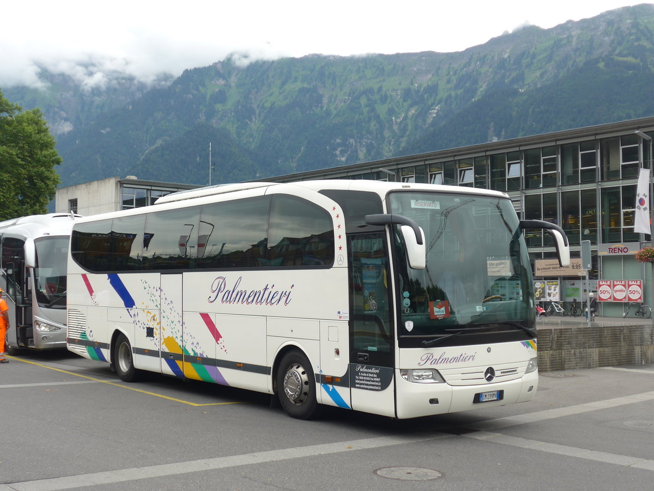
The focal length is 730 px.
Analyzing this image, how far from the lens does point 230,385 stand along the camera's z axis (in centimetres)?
1170

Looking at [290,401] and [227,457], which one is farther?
[290,401]

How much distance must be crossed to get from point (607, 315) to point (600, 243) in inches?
170

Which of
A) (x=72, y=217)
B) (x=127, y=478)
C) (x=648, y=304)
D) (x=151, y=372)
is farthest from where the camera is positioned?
(x=648, y=304)

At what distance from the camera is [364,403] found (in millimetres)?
9117

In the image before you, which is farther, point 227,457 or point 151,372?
point 151,372

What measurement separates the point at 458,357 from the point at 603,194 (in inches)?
1501

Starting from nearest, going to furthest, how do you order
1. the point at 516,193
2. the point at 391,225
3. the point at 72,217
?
the point at 391,225 → the point at 72,217 → the point at 516,193

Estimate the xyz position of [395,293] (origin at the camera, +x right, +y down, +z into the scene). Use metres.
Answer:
(0.83, 0.58, 8.83)

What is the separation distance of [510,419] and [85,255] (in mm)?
9966

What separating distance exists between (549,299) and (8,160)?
112 ft

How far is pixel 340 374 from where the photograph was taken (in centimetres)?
945

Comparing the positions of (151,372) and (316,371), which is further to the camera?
(151,372)

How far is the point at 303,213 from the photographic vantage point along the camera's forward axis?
33.4 ft

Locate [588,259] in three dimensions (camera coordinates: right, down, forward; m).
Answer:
(8.14, 0.43, 22.58)

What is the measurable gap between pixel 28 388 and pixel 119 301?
2359 mm

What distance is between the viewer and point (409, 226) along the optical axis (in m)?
8.42

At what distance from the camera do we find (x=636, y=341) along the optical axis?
754 inches

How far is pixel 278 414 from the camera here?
10.7 metres

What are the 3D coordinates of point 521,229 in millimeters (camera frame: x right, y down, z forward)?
(2729, -225, 10172)

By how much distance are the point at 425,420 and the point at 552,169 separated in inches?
1532

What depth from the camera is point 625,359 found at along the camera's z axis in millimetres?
18797

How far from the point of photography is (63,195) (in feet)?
227
